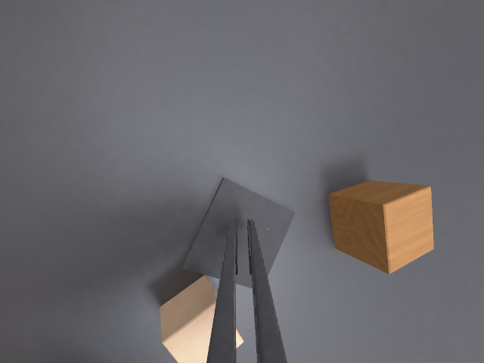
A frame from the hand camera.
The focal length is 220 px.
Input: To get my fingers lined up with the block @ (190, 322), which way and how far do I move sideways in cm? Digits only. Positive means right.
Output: -3.1
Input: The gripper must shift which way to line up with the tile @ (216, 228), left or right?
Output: left
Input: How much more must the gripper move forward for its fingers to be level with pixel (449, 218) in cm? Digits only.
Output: 9.1
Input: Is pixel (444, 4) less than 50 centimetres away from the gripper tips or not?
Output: yes
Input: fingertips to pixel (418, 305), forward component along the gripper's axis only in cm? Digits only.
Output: 2.9
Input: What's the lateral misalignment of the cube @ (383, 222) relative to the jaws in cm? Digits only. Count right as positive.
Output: +9.9
